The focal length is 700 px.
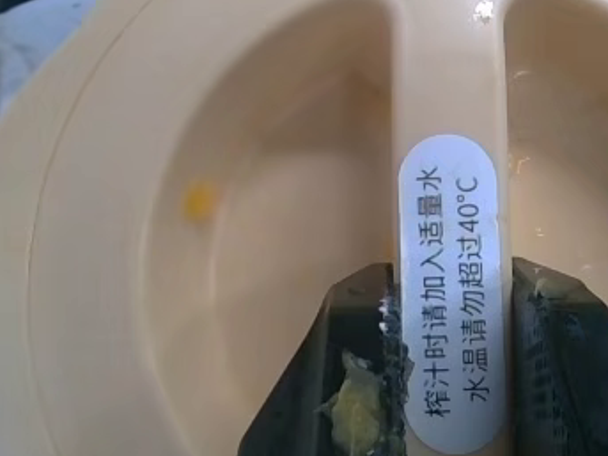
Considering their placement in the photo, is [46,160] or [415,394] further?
[46,160]

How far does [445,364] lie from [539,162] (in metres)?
0.05

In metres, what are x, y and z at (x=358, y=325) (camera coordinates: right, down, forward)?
(0.006, 0.011, 0.079)

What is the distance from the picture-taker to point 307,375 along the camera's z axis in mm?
74

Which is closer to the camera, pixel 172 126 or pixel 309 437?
pixel 309 437

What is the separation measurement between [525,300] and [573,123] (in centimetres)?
4.9

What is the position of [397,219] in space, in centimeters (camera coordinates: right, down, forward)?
(1.3, -0.1, 9.5)

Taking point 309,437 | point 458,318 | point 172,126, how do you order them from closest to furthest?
point 309,437, point 458,318, point 172,126

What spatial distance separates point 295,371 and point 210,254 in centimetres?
4.8

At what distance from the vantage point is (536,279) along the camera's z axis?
0.286ft

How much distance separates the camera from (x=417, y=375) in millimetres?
88

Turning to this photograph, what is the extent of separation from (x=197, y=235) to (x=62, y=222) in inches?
0.82

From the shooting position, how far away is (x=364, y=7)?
11.2 cm

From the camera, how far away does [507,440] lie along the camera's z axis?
0.283ft

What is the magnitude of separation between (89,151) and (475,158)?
0.196ft

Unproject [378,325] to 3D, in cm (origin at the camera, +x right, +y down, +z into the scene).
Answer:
(0.9, 1.1, 7.9)

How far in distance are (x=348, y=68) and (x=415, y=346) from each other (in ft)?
0.18

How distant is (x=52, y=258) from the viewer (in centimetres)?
10.9

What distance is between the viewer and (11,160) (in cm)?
11.7

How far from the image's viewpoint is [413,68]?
10.3 centimetres

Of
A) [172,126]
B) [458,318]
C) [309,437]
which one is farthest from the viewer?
[172,126]

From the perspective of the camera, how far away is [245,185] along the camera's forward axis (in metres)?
0.12
